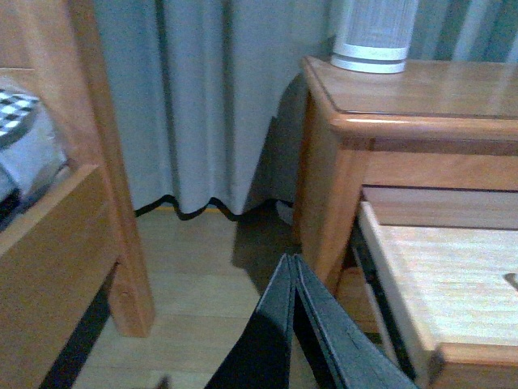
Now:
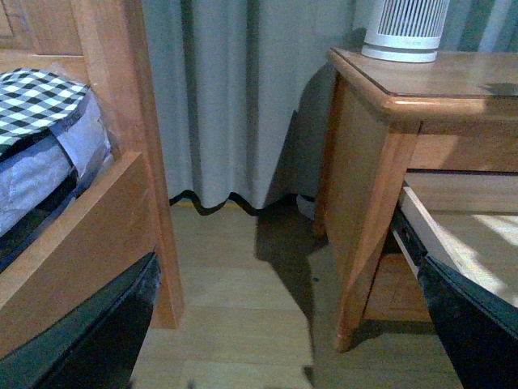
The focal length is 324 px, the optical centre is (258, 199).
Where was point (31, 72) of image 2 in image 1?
out of view
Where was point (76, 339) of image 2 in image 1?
on the gripper
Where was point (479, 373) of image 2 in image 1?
on the gripper
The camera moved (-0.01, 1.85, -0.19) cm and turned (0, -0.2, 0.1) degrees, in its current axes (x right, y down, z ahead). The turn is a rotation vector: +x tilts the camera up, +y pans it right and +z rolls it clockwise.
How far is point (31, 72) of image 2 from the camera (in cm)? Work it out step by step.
Match in image 1: out of view, so can't triangulate
Estimated depth ~ 36.0 cm
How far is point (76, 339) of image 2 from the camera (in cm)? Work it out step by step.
Match in image 1: it moves with the camera, so can't triangulate
Estimated depth ~ 6.5 cm
